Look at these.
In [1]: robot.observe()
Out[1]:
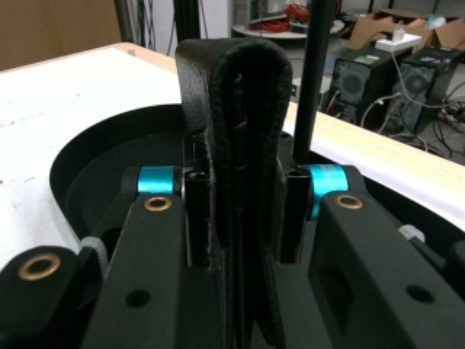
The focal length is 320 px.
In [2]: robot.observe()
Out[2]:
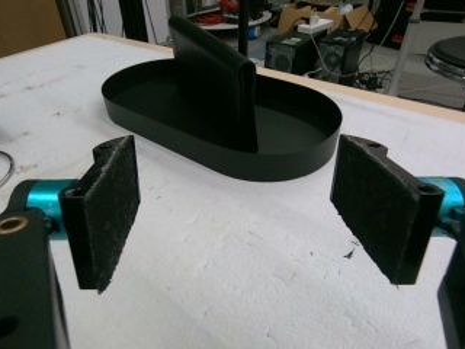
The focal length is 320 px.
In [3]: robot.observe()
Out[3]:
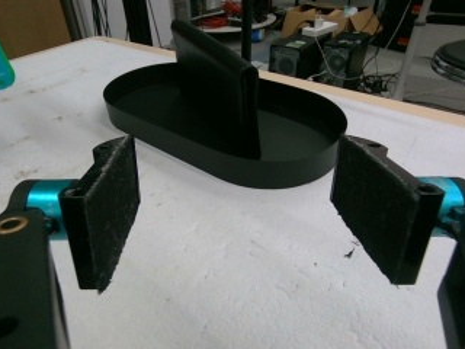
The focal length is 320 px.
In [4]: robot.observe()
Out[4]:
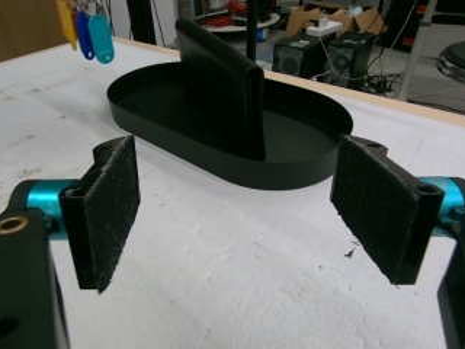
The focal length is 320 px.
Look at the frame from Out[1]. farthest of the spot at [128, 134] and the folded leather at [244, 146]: the spot at [128, 134]
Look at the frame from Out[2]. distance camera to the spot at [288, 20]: 254.8 centimetres
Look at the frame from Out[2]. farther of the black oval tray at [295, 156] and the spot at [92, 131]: the spot at [92, 131]
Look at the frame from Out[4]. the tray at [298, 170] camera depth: 26.1 centimetres
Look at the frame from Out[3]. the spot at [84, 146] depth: 33.3 centimetres
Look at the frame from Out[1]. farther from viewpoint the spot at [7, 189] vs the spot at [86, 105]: the spot at [86, 105]
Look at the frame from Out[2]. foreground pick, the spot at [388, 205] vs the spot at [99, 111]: the spot at [388, 205]
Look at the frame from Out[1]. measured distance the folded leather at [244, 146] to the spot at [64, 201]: 18.2 centimetres
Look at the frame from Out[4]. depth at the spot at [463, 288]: 7.2 centimetres
